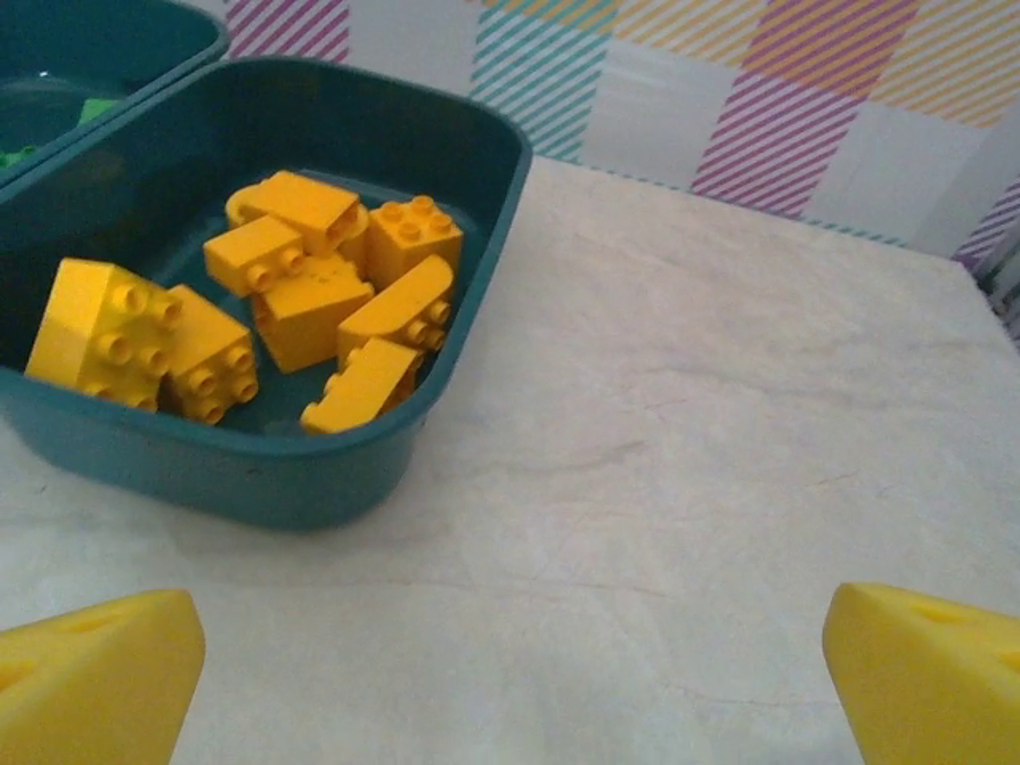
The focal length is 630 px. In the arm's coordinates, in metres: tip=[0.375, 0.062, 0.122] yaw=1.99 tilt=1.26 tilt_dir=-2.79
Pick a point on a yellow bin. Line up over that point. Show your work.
Yellow bin: pixel (273, 462)
Going straight down, the gripper lands: below the image
Offset right in the image ~ -0.053 m
Offset up in the image ~ 0.064 m
Image right, in the arm's axes = (cos(yaw), sin(yaw)) = (cos(1.99), sin(1.99)) = (-0.407, 0.913)
Image up, in the arm's axes = (-sin(yaw), cos(yaw)) = (-0.913, -0.407)
Move = offset right * image right + offset up * image up = -0.053 * (-0.407, 0.913) + 0.064 * (-0.913, -0.407) = (-0.037, -0.074) m
Goal = tip + move = (0.375, 0.062) + (-0.037, -0.074) = (0.338, -0.012) m
Length of the move = sqrt((-0.037)**2 + (-0.074)**2) = 0.083 m
Lined up already (within 0.02 m)? 0.083 >= 0.02, so no
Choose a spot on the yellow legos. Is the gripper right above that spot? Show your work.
Yellow legos: pixel (321, 294)
Going straight down, the gripper lands: below the image
Offset right in the image ~ -0.061 m
Offset up in the image ~ 0.163 m
Image right, in the arm's axes = (cos(yaw), sin(yaw)) = (cos(1.99), sin(1.99)) = (-0.407, 0.913)
Image up, in the arm's axes = (-sin(yaw), cos(yaw)) = (-0.913, -0.407)
Move = offset right * image right + offset up * image up = -0.061 * (-0.407, 0.913) + 0.163 * (-0.913, -0.407) = (-0.124, -0.122) m
Goal = tip + move = (0.375, 0.062) + (-0.124, -0.122) = (0.251, -0.060) m
Length of the move = sqrt((-0.124)**2 + (-0.122)**2) = 0.174 m
Lined up (within 0.02 m)? 0.174 >= 0.02, so no
